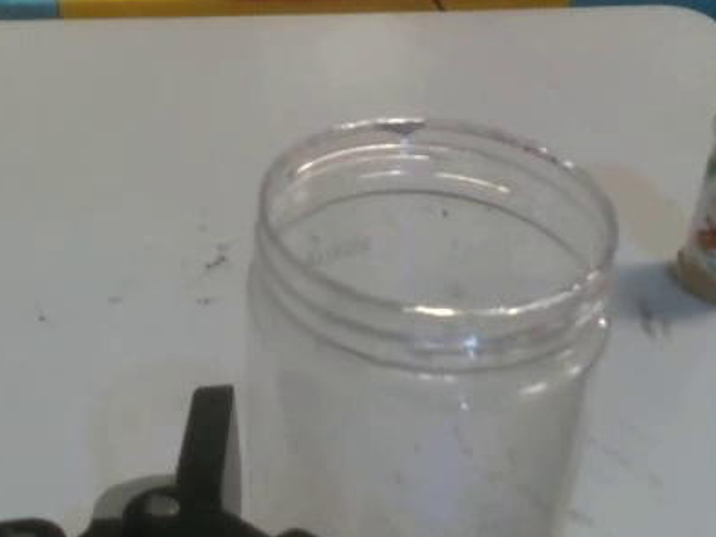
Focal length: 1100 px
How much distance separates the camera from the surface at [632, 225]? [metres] 0.508 metres
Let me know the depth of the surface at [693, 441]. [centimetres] 40.0 centimetres
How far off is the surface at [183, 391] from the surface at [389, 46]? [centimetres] 31.1 centimetres
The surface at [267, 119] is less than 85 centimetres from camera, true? yes
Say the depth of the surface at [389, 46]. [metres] 0.642 metres
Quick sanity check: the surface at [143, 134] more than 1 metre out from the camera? no
